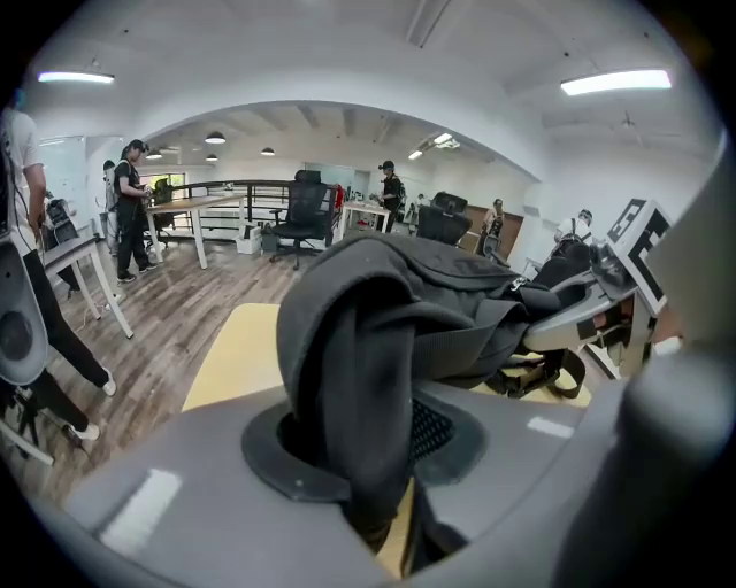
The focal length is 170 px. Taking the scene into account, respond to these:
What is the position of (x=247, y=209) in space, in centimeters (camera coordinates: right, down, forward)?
(-176.3, -124.6, 220.9)

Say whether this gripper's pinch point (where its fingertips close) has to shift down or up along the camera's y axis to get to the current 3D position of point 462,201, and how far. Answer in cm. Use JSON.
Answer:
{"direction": "up", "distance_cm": 86.3}

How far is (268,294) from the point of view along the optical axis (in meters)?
1.473

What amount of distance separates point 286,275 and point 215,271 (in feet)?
2.811

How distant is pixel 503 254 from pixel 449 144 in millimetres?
2997

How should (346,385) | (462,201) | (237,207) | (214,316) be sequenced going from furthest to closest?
(237,207)
(462,201)
(214,316)
(346,385)

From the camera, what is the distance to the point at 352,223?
521.5 cm

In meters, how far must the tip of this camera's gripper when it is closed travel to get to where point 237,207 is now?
3.217

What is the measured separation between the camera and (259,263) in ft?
6.329

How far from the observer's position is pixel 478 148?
6.561 ft

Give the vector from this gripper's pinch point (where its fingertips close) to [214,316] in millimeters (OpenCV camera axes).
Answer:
(-1180, 145, 999)

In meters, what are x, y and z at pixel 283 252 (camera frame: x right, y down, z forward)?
(-1.075, -0.526, 2.171)

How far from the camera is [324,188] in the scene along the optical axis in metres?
1.993

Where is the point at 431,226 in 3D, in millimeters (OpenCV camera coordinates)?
(683, -652, 1625)

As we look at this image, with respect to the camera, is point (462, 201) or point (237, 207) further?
point (237, 207)

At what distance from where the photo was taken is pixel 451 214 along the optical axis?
142.7 centimetres

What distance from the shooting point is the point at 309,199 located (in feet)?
6.630

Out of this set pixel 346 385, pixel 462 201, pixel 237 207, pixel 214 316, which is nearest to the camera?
pixel 346 385

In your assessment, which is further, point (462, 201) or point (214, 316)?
point (462, 201)

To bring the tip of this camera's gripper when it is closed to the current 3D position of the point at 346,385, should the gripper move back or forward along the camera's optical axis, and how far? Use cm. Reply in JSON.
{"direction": "back", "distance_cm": 3.7}

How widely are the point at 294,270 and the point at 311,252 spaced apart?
516 millimetres

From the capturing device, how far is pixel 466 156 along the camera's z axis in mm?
3990

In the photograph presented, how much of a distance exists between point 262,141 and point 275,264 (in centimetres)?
521.2

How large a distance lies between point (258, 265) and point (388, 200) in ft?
7.988

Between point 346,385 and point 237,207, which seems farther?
point 237,207

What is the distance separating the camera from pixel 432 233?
1.682m

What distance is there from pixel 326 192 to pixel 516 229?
3.969m
